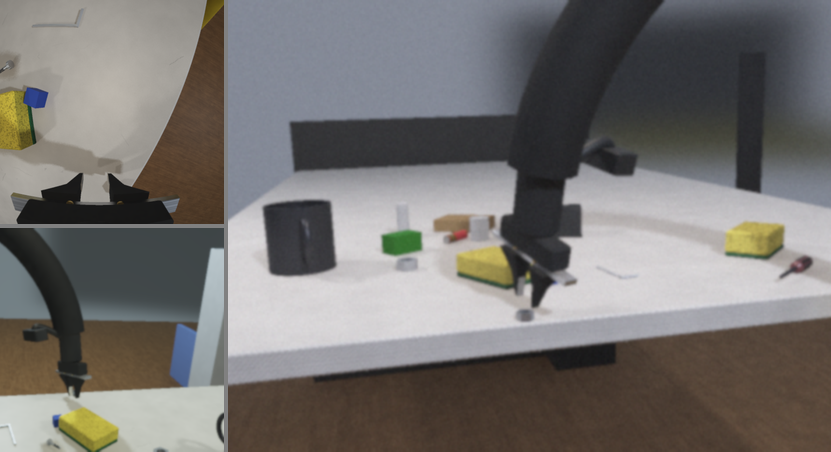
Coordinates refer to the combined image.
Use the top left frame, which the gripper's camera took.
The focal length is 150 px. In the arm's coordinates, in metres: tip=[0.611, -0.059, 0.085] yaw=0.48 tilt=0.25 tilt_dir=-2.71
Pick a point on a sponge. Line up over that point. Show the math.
Sponge: at (4, 122)
Where the gripper would land: (97, 172)
Error right in the picture ≈ -0.099 m
Error up in the picture ≈ 0.052 m
Picture right, in the arm's axes = (cos(yaw), sin(yaw)) = (cos(0.48), sin(0.48)) = (0.887, 0.462)
Picture up, in the arm's axes = (-sin(yaw), cos(yaw)) = (-0.462, 0.887)
Move = error right × picture right + error up × picture up = -0.099 × (0.887, 0.462) + 0.052 × (-0.462, 0.887) = (-0.112, 0.000) m
New position = tip + move = (0.611, -0.059) + (-0.112, 0.000) = (0.499, -0.059) m
Length of the move = √((-0.112)² + 0.000²) = 0.112 m
Lined up before moving (within 0.02 m)? 0.112 ≥ 0.02, so no
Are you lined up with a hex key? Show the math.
Hex key: at (62, 25)
Where the gripper would land: (97, 172)
Error right in the picture ≈ -0.043 m
Error up in the picture ≈ 0.160 m
Picture right, in the arm's axes = (cos(yaw), sin(yaw)) = (cos(0.48), sin(0.48)) = (0.887, 0.462)
Picture up, in the arm's axes = (-sin(yaw), cos(yaw)) = (-0.462, 0.887)
Move = error right × picture right + error up × picture up = -0.043 × (0.887, 0.462) + 0.160 × (-0.462, 0.887) = (-0.112, 0.122) m
New position = tip + move = (0.611, -0.059) + (-0.112, 0.122) = (0.499, 0.063) m
Length of the move = √((-0.112)² + 0.122²) = 0.166 m
Lined up (within 0.02 m)? 0.166 ≥ 0.02, so no
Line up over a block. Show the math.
Block: at (35, 97)
Where the gripper would land: (97, 172)
Error right in the picture ≈ -0.062 m
Error up in the picture ≈ 0.078 m
Picture right, in the arm's axes = (cos(yaw), sin(yaw)) = (cos(0.48), sin(0.48)) = (0.887, 0.462)
Picture up, in the arm's axes = (-sin(yaw), cos(yaw)) = (-0.462, 0.887)
Move = error right × picture right + error up × picture up = -0.062 × (0.887, 0.462) + 0.078 × (-0.462, 0.887) = (-0.091, 0.041) m
New position = tip + move = (0.611, -0.059) + (-0.091, 0.041) = (0.520, -0.018) m
Length of the move = √((-0.091)² + 0.041²) = 0.100 m
Lined up before moving (within 0.02 m)? 0.100 ≥ 0.02, so no
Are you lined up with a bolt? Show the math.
Bolt: at (9, 66)
Where the gripper would land: (97, 172)
Error right in the picture ≈ -0.114 m
Error up in the picture ≈ 0.118 m
Picture right, in the arm's axes = (cos(yaw), sin(yaw)) = (cos(0.48), sin(0.48)) = (0.887, 0.462)
Picture up, in the arm's axes = (-sin(yaw), cos(yaw)) = (-0.462, 0.887)
Move = error right × picture right + error up × picture up = -0.114 × (0.887, 0.462) + 0.118 × (-0.462, 0.887) = (-0.156, 0.052) m
New position = tip + move = (0.611, -0.059) + (-0.156, 0.052) = (0.455, -0.007) m
Length of the move = √((-0.156)² + 0.052²) = 0.164 m
Lined up (within 0.02 m)? 0.164 ≥ 0.02, so no
